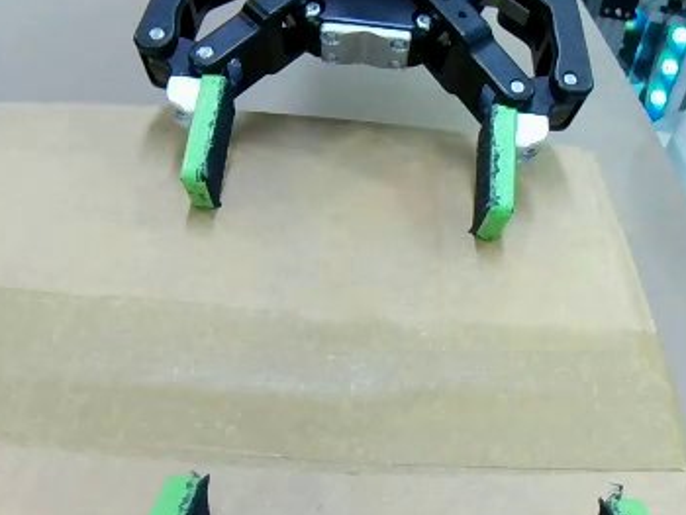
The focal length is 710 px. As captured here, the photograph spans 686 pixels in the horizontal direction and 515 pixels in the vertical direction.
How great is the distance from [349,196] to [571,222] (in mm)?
76

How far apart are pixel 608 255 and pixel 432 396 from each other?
0.09m

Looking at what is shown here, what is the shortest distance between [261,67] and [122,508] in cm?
15.3

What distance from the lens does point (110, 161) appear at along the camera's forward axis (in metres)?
0.24

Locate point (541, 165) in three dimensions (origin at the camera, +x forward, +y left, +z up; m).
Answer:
(0.258, -0.074, 0.035)

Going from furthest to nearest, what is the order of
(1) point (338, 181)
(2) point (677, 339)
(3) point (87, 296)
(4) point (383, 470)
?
(2) point (677, 339) → (1) point (338, 181) → (3) point (87, 296) → (4) point (383, 470)

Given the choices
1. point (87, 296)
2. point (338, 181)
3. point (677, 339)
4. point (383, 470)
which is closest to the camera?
point (383, 470)

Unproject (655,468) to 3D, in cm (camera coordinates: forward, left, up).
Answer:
(16.7, -8.1, -5.4)

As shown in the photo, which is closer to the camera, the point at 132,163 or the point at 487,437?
the point at 487,437

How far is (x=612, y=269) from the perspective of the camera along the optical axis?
0.22m

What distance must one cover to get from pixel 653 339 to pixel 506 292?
4.7 cm

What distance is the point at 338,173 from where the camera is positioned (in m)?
0.25

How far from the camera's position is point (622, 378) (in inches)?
7.42

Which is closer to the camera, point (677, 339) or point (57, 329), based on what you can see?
point (57, 329)

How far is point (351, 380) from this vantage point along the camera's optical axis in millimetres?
184

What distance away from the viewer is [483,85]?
22.7 cm

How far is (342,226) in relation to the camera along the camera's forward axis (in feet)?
0.74

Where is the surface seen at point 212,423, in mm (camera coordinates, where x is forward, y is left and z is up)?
(172, 33, -41)

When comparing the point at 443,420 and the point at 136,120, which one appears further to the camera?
the point at 136,120

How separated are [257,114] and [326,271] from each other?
86 millimetres

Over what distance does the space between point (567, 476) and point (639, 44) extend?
2023mm

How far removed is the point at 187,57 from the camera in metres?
0.23

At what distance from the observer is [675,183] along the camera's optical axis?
0.45 metres
